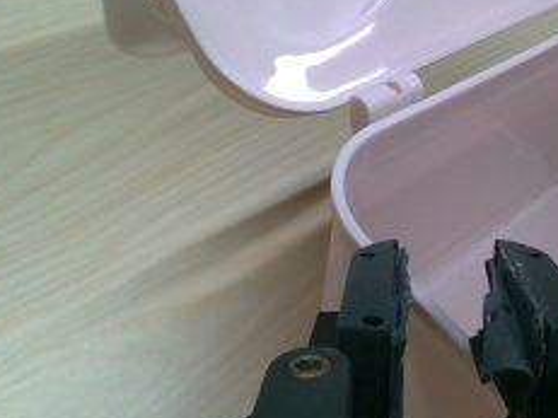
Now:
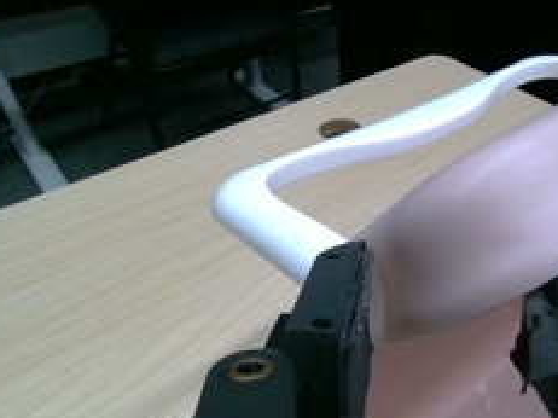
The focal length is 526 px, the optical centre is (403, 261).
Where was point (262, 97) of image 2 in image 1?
out of view
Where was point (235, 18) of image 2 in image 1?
out of view
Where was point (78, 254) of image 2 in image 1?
out of view
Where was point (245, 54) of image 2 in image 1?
out of view
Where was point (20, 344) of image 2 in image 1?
out of view
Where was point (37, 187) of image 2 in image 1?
out of view
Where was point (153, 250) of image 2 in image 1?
[49, 19]
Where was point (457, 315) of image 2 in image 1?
moved
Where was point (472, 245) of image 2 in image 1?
moved
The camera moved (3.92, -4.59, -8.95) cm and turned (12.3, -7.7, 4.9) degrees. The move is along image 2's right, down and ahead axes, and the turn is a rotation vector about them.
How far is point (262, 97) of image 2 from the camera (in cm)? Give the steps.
In image 1: out of view, so can't triangulate
Estimated depth ~ 190.2 cm
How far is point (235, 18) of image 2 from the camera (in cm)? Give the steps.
In image 1: out of view, so can't triangulate
Estimated depth ~ 132.6 cm
